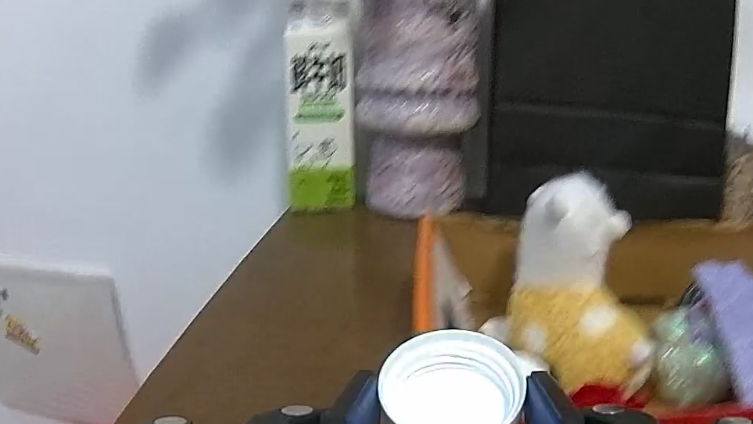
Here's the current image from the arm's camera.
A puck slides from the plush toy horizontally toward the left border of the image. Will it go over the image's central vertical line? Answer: yes
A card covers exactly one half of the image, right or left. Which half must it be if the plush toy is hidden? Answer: right
